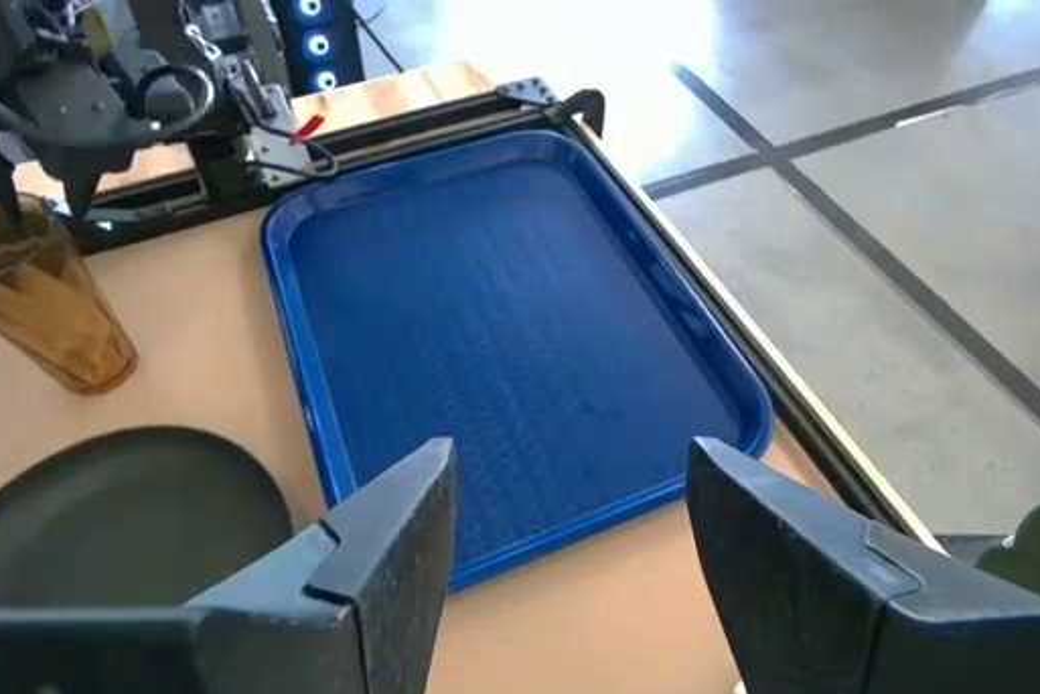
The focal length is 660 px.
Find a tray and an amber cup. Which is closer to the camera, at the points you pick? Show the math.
Tray: at (499, 325), depth ≈ 61.2 cm
Amber cup: at (5, 266), depth ≈ 49.0 cm
Depths: 49.0 < 61.2
Closer to the camera: amber cup
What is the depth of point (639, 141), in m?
2.255
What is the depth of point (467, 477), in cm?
52.0
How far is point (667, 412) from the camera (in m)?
0.555
